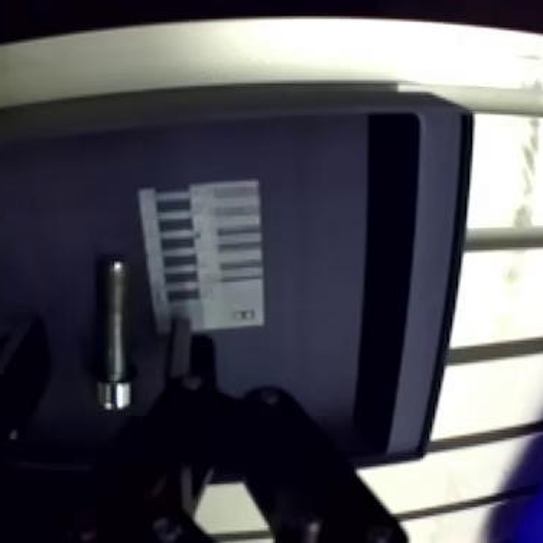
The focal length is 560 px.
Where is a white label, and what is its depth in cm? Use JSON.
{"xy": [200, 221], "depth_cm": 16.7}
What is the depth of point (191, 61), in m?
0.150
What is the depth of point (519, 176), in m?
0.167
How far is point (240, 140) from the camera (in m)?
0.155
